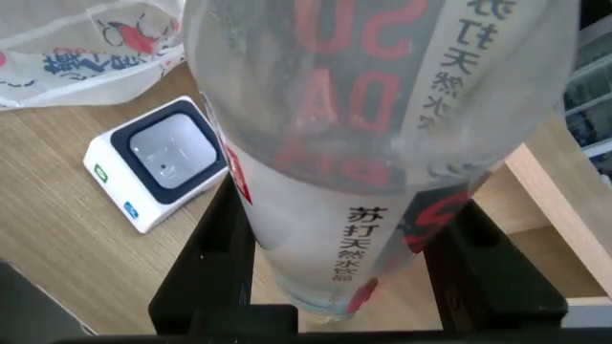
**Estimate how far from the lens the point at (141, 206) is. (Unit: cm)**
Estimated at 30.6 centimetres.

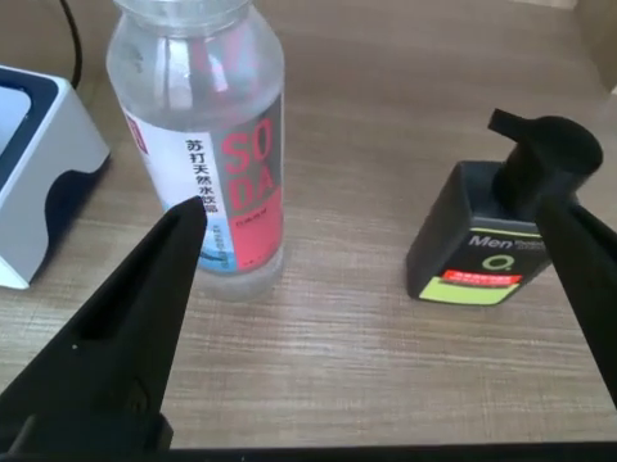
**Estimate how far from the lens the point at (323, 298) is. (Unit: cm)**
Estimated at 26.0 centimetres.

